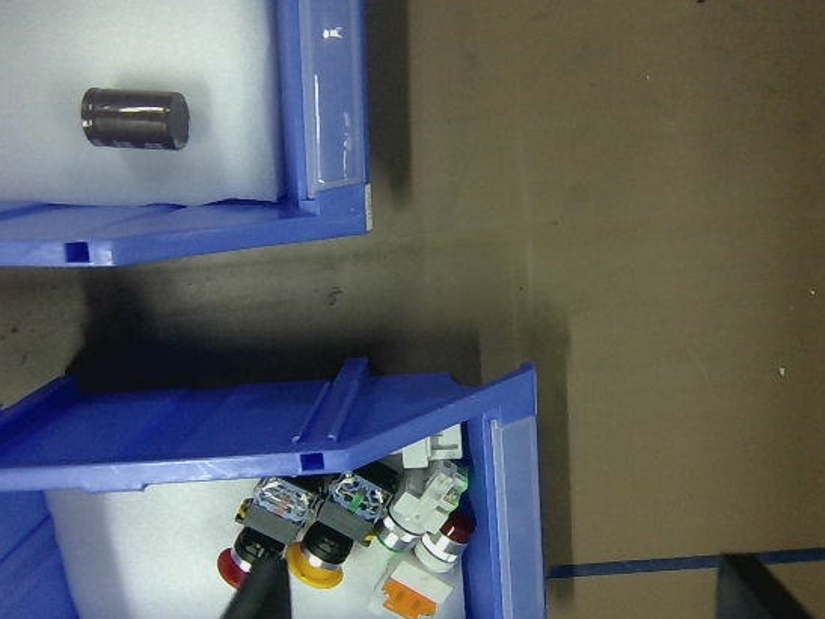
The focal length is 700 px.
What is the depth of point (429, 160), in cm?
41.4
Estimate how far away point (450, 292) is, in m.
0.43
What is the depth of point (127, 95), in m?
0.36
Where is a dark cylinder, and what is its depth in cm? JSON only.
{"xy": [121, 118], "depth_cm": 35.7}
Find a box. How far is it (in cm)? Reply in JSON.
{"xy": [61, 438], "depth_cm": 36.3}
